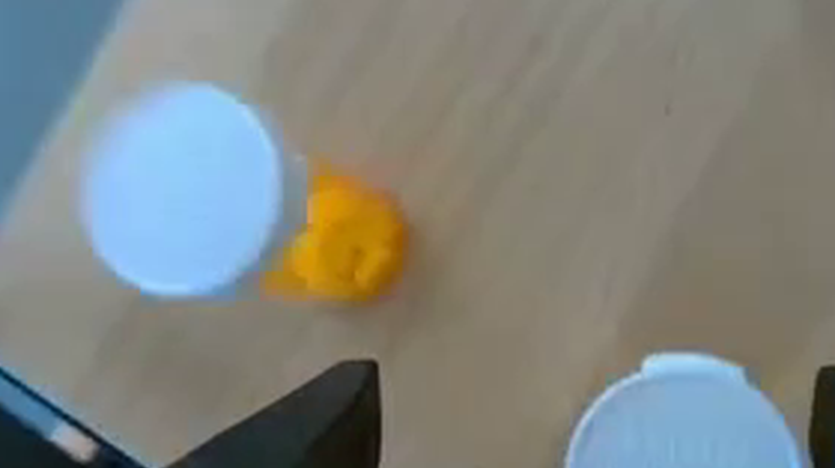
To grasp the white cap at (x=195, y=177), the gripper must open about 3 cm.
